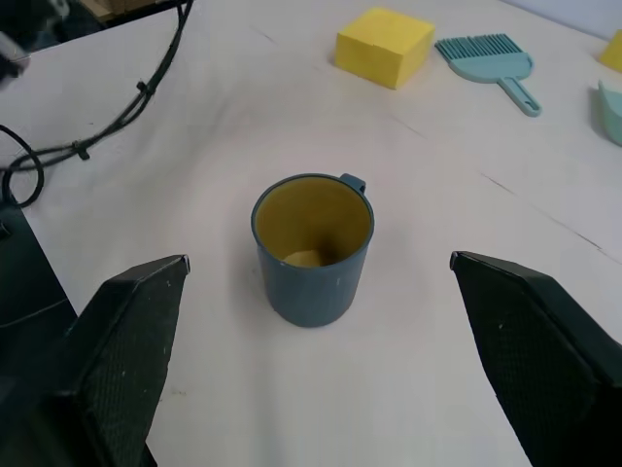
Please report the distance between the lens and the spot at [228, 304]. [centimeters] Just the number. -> 30.1
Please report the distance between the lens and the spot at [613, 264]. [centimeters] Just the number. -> 32.5
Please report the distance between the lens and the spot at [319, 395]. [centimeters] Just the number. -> 26.1
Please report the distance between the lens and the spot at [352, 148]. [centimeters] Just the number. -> 41.8
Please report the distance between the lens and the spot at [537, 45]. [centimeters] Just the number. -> 56.0
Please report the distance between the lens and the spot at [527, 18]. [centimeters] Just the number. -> 61.1
